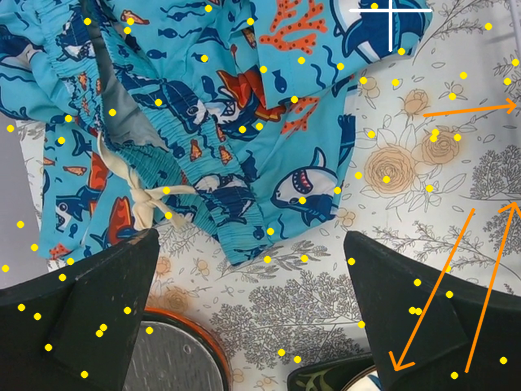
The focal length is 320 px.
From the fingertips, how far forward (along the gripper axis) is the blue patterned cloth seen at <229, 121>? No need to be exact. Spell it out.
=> eleven centimetres
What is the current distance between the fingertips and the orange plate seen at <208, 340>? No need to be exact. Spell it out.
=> eighteen centimetres
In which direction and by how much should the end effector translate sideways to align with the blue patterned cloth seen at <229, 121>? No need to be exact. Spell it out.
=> left two centimetres
